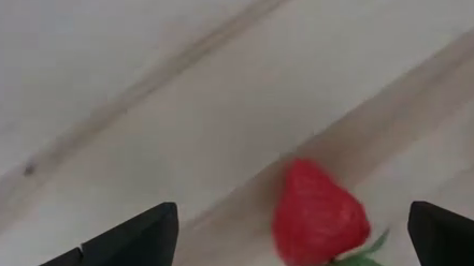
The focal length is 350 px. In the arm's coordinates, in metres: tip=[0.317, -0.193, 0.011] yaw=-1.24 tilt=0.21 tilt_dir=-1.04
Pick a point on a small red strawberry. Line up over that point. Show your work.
Small red strawberry: pixel (318, 221)
Spot straight below the gripper: (297, 220)
Error right in the picture ~ 0.004 m
Error up in the picture ~ 0.004 m
Picture right, in the arm's axes = (cos(yaw), sin(yaw)) = (cos(-1.24), sin(-1.24)) = (0.325, -0.946)
Picture up, in the arm's axes = (-sin(yaw), cos(yaw)) = (0.946, 0.325)
Move = error right * picture right + error up * picture up = 0.004 * (0.325, -0.946) + 0.004 * (0.946, 0.325) = (0.005, -0.002) m
New position = tip + move = (0.317, -0.193) + (0.005, -0.002) = (0.322, -0.195) m
Length of the move = sqrt(0.005**2 + (-0.002)**2) = 0.005 m
Lined up already (within 0.02 m)? 0.005 < 0.02, so yes
